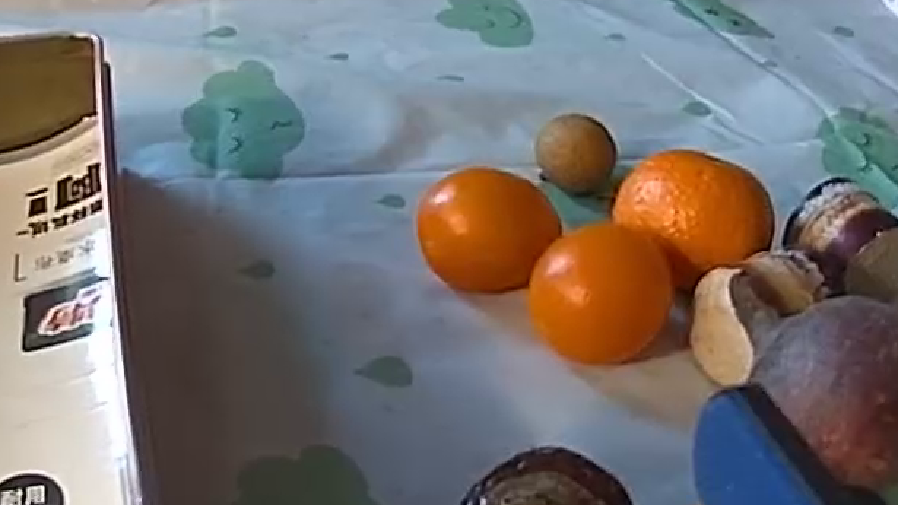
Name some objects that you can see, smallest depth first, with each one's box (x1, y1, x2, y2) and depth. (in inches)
orange fruit: [527, 222, 673, 365], 8.0 in
orange fruit: [612, 150, 774, 290], 8.6 in
orange fruit: [415, 166, 561, 293], 9.0 in
small brown round fruit: [534, 112, 618, 196], 10.8 in

